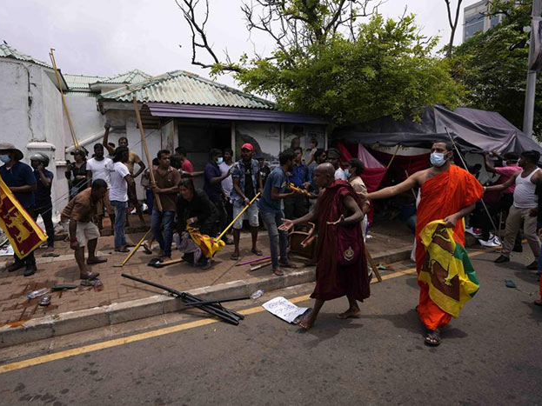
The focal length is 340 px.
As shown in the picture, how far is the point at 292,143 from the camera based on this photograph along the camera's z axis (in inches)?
354

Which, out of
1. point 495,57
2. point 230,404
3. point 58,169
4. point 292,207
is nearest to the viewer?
point 230,404

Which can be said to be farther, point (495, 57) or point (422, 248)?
point (495, 57)

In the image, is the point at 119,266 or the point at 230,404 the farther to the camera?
the point at 119,266

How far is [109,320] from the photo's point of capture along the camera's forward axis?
3.84 metres

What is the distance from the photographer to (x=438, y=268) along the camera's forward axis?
11.7 ft

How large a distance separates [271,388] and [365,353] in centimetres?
102

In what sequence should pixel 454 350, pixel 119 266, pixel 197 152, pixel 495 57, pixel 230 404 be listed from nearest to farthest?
pixel 230 404 < pixel 454 350 < pixel 119 266 < pixel 197 152 < pixel 495 57

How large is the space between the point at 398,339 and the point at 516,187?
14.2 ft

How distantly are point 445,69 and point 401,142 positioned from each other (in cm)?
302

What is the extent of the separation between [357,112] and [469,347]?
6913 mm

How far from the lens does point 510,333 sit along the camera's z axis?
11.9 feet

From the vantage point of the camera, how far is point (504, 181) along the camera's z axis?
289 inches

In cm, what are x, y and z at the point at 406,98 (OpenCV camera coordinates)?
(348, -268, 877)

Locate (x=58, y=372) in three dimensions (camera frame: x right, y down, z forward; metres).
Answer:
(-1.85, 1.48, 2.96)

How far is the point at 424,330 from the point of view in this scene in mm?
3642

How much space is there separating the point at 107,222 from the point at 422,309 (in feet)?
26.9

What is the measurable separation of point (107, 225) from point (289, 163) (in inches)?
228

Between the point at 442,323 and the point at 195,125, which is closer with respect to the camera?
the point at 442,323

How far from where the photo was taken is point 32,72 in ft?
25.6

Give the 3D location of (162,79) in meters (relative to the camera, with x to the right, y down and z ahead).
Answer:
(-3.55, -4.02, 11.06)

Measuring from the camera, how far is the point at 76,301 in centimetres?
414

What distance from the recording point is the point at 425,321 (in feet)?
11.7
